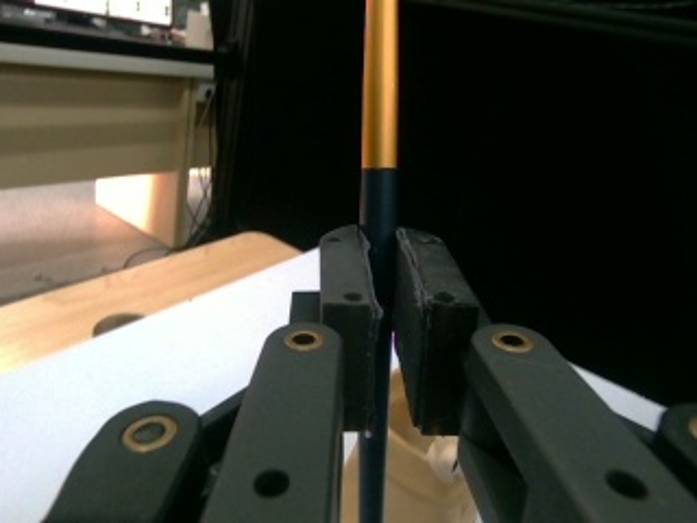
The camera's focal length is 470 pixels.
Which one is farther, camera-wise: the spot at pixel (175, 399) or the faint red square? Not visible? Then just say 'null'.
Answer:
null
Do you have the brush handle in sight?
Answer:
Yes.
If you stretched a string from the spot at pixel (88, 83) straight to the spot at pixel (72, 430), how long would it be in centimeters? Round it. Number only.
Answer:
143
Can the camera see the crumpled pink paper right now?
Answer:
No.
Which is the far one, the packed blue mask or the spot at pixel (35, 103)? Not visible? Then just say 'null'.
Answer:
null
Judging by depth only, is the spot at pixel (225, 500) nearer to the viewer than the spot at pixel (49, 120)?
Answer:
Yes.
